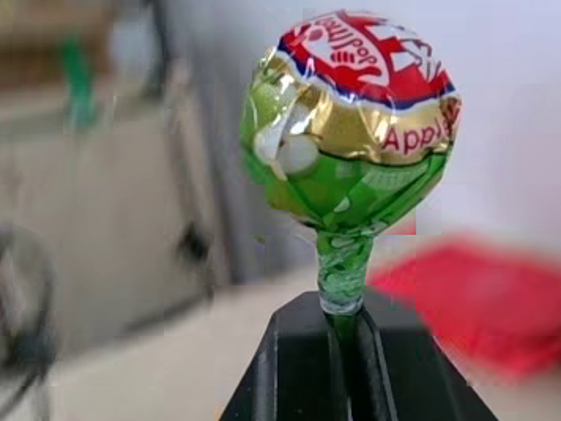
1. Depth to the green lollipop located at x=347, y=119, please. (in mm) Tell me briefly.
73 mm, roughly.
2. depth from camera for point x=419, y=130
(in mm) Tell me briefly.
Roughly 74 mm from the viewpoint.
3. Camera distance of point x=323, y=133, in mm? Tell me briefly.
About 74 mm from the camera.
